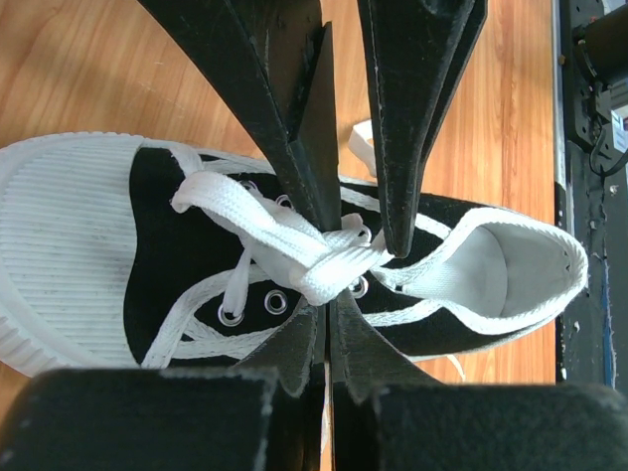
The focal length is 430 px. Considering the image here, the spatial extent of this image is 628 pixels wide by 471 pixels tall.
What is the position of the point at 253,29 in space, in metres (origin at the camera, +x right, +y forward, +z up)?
(-0.011, 0.083, 0.039)

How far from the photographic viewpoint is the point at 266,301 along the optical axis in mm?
149

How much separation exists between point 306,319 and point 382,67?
0.197 ft

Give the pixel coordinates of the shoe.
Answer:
(168, 255)

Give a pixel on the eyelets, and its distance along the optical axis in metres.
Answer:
[275, 301], 0.150 metres

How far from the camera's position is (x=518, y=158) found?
0.331 m

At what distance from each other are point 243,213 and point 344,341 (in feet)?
0.134

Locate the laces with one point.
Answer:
(300, 251)

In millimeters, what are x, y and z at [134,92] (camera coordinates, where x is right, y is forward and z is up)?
(-77, 189, 62)

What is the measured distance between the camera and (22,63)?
16.9 centimetres

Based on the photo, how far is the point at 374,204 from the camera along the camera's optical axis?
163 mm

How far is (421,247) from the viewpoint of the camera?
0.166m

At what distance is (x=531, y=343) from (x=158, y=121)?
0.277 m

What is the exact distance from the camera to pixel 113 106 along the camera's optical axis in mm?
183

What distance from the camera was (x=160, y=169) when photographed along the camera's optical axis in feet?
0.473

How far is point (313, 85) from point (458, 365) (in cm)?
20.3

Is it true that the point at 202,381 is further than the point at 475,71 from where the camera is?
No

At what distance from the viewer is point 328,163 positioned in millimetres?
129

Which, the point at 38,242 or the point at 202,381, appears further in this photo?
the point at 38,242

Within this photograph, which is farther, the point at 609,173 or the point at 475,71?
the point at 609,173
